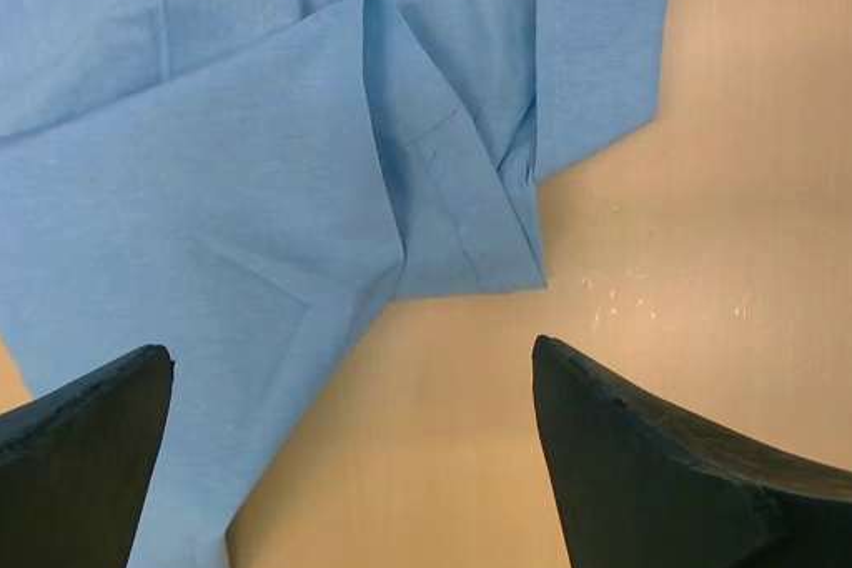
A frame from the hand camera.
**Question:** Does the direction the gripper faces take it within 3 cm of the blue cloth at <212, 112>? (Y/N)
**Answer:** N.

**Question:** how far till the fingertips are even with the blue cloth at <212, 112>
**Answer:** ~11.6 cm.

